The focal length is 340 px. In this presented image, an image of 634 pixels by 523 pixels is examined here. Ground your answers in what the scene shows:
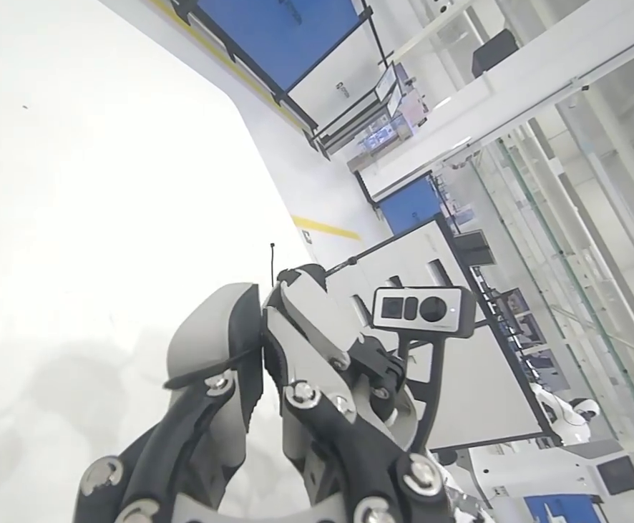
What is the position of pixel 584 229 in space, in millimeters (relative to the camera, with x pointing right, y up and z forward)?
(3141, 339, 4522)

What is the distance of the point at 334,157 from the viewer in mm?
4294

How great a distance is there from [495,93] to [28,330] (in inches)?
177.34

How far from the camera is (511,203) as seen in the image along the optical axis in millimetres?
4823

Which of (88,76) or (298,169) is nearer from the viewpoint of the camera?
(88,76)

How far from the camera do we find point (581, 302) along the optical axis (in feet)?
14.758

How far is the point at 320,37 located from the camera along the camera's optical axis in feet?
9.081

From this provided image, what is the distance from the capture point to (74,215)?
0.726 feet

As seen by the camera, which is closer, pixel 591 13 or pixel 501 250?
pixel 591 13

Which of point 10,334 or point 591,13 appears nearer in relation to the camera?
point 10,334

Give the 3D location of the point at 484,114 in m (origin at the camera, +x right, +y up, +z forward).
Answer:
(1.677, 1.476, 3.929)

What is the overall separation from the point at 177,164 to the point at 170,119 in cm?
7.3

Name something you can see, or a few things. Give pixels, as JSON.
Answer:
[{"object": "thin black zip tie", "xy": [198, 374]}]

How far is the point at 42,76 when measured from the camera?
0.257 meters

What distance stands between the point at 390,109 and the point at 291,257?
3664mm

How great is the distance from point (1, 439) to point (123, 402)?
0.219 feet

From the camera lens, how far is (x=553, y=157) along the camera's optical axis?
4.711 metres

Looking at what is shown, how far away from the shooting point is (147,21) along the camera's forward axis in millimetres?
1613
